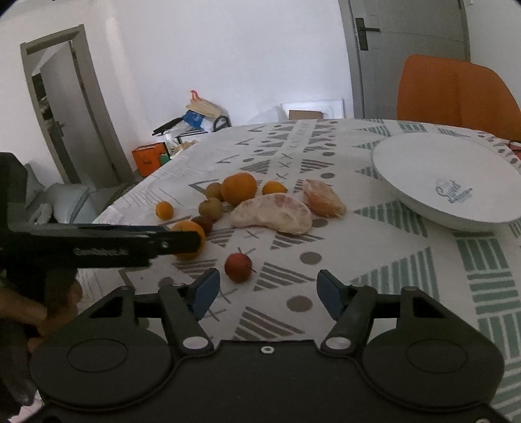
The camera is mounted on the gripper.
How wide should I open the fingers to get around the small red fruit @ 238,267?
Approximately 22mm
